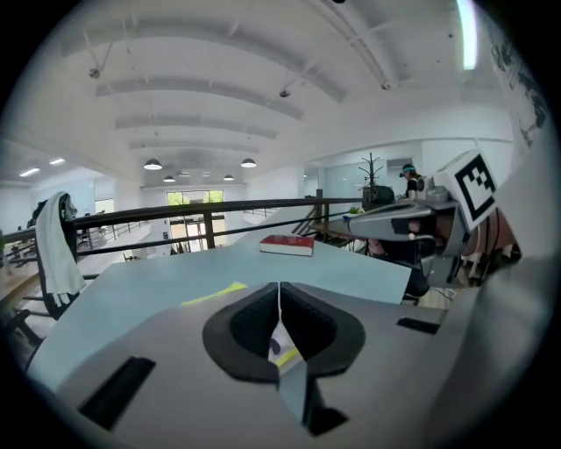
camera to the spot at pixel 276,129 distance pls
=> 448.3 centimeters
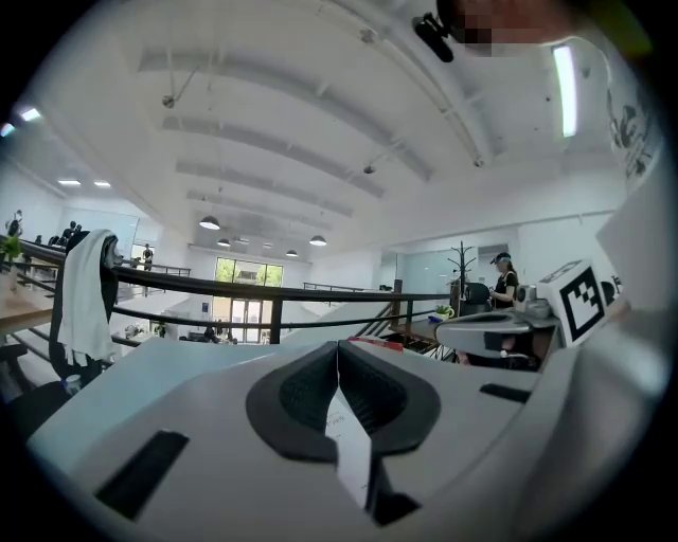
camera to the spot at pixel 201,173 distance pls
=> 303.2 centimeters
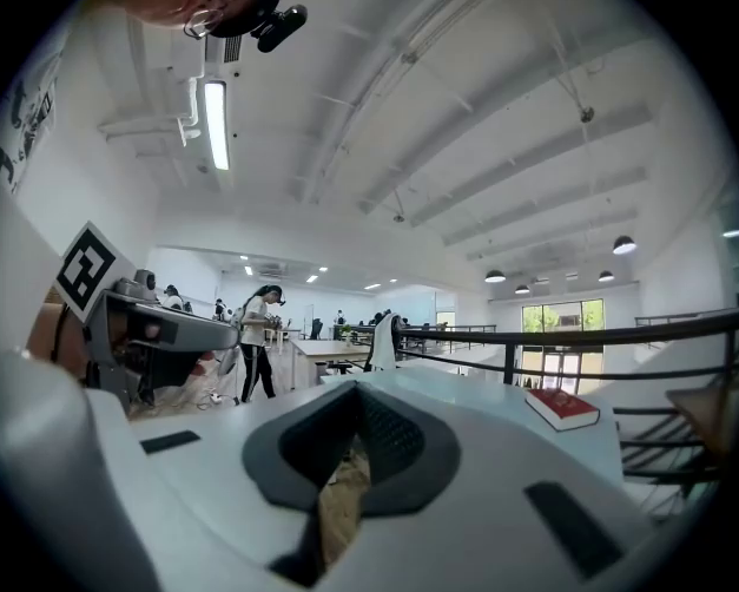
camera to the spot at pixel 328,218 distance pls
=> 362.6 centimeters
